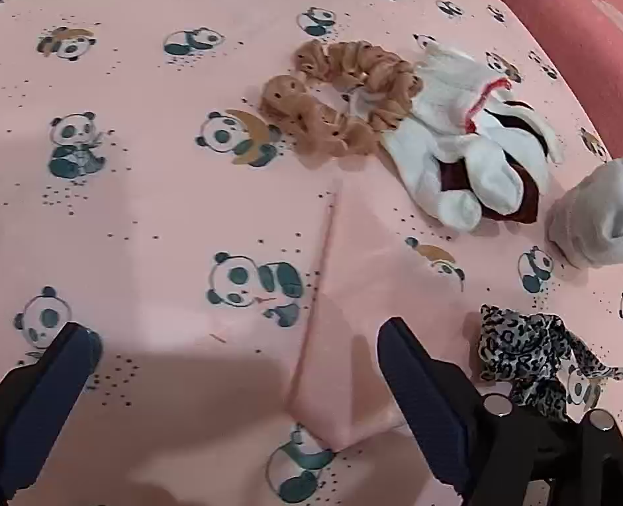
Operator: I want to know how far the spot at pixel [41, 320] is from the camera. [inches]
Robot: ~4.6 inches
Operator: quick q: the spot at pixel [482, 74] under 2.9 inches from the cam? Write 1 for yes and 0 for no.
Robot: 0
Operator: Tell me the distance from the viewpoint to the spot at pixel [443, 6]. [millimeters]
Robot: ~279 millimeters
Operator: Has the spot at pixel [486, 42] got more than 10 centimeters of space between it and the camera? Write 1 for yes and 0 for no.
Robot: 1
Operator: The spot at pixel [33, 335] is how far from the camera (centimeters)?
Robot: ~11.3 centimeters
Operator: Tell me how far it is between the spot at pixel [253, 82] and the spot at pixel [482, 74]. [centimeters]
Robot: ~11.6 centimeters
